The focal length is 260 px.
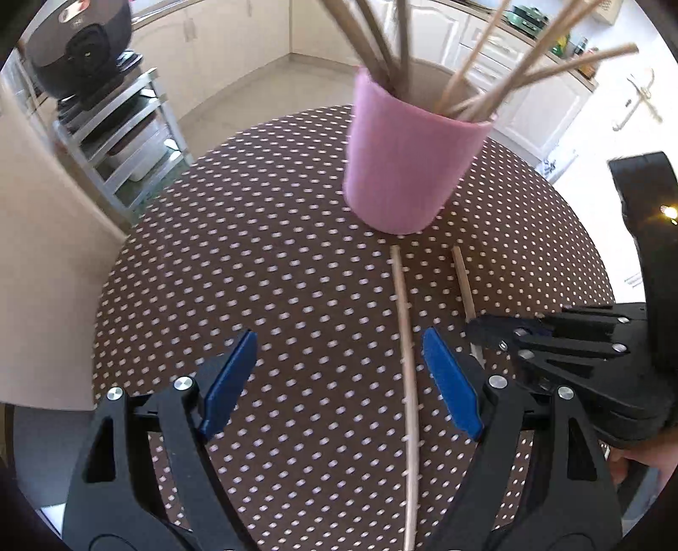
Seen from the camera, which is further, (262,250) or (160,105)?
(160,105)

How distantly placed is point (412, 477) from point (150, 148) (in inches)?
35.93

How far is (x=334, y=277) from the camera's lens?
17.9 centimetres

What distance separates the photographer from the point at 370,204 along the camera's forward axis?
181 millimetres

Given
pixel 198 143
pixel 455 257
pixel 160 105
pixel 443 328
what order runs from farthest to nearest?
pixel 198 143
pixel 160 105
pixel 455 257
pixel 443 328

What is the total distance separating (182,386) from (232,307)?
4.01 inches

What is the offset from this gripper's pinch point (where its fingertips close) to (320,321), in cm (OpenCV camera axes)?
(-1.2, 0.4, 3.5)

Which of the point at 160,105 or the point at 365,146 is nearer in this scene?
the point at 365,146

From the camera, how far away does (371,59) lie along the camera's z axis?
0.305ft

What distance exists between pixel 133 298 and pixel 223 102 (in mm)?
1658

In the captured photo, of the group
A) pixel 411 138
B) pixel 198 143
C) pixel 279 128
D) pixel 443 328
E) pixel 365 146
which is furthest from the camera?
pixel 198 143

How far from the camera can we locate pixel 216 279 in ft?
0.560

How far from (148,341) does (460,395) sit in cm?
19.6

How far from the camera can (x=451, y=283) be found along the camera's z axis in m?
0.184

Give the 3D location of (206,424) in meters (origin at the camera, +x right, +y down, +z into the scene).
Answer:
(-0.039, 0.047, 0.057)

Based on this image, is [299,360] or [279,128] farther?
[279,128]

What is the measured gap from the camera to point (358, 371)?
154 mm

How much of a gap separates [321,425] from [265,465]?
0.158 feet

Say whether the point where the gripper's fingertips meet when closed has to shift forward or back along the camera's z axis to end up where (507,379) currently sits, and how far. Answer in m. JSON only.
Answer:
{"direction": "back", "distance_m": 0.062}

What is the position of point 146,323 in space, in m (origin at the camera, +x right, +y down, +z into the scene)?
(-0.144, 0.046, 0.151)

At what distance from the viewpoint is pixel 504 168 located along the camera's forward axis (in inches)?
9.84

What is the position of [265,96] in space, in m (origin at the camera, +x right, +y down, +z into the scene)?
(-0.469, -1.034, 1.349)

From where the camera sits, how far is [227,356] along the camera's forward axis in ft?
0.285

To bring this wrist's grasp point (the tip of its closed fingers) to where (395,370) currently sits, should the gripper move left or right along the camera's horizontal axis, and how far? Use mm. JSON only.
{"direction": "right", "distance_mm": 35}

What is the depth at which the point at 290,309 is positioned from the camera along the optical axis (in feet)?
0.549

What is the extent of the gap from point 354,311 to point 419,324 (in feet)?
0.150

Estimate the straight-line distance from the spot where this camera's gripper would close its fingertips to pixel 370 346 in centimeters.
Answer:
4.3
